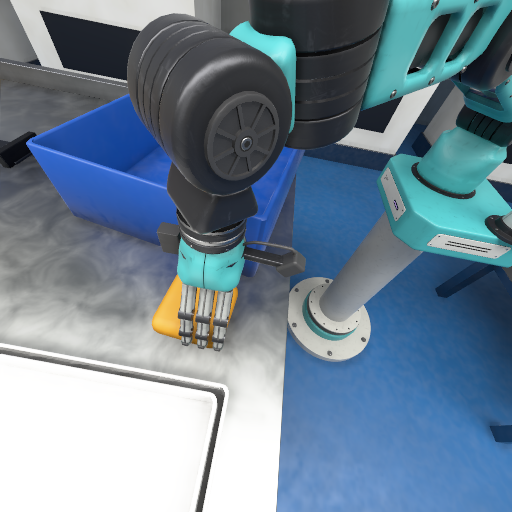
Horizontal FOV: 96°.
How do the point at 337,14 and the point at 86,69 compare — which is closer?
the point at 337,14

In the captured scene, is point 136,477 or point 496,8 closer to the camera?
point 496,8

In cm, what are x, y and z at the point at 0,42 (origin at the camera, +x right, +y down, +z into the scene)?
(-252.9, -211.3, 227.7)

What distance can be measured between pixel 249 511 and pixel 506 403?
1.640 m

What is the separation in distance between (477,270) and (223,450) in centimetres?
163.7

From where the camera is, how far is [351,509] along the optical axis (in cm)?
85.4

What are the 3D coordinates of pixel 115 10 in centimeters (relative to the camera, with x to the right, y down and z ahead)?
(-109.1, -190.7, 178.7)

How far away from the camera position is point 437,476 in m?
0.945

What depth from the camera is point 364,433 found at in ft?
3.290

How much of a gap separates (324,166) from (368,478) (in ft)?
7.548

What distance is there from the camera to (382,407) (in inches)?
42.26

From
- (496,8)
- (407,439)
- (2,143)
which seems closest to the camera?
(496,8)

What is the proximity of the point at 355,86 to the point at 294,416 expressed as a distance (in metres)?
1.191

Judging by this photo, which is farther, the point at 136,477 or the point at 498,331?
the point at 498,331

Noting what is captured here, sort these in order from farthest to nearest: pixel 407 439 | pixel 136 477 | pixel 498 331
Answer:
pixel 498 331 > pixel 407 439 > pixel 136 477

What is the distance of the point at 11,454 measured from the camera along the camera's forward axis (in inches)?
8.96

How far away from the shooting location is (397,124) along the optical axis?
6.856 feet

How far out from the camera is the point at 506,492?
0.942 meters

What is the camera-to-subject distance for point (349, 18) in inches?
4.19

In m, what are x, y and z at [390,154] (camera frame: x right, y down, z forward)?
(1.337, -1.009, 2.287)

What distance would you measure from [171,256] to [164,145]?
1.018 feet

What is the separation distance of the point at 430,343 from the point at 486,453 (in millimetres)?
474

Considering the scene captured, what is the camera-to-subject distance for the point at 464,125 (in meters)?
0.506
